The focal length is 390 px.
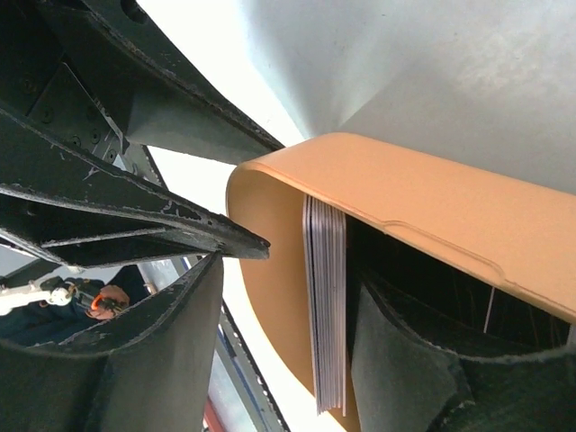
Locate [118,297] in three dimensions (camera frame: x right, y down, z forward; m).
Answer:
(-0.444, 0.213, 1.008)

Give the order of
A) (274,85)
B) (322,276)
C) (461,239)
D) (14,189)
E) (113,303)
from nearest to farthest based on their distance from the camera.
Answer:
(461,239)
(14,189)
(322,276)
(274,85)
(113,303)

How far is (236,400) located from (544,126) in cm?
55.0

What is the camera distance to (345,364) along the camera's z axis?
5.37 inches

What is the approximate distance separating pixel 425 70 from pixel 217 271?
0.294 ft

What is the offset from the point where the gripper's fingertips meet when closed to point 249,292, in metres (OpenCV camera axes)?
(-0.014, 0.017, 0.023)

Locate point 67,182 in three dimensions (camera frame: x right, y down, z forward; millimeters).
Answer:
(-61, -9, 107)

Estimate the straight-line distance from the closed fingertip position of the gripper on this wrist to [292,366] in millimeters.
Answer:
53

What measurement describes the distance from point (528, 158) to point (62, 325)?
1313 millimetres

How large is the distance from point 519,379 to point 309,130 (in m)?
0.133

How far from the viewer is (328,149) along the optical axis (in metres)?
0.125

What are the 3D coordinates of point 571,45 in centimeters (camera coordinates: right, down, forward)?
(5.8, -3.5, 8.0)

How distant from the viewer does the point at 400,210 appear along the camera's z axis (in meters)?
0.089

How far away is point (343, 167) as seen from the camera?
0.367ft

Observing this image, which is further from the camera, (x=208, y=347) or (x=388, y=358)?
(x=208, y=347)

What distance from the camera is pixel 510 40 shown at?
88 millimetres

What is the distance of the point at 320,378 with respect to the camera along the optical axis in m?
0.137

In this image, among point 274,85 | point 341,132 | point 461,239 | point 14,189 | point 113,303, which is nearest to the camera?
point 461,239

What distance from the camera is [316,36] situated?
5.42 inches

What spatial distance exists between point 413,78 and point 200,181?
22.1 cm

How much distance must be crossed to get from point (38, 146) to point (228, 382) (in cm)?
49.7

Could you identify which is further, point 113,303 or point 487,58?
point 113,303

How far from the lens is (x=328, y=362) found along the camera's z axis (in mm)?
134

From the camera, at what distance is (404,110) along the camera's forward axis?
4.72 inches

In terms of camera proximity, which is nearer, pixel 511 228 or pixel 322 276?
pixel 511 228

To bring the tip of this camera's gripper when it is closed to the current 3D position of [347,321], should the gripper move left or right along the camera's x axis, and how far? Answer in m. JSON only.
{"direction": "right", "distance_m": 0.023}

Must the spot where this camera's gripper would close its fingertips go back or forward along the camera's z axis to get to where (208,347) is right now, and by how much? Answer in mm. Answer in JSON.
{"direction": "back", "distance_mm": 32}
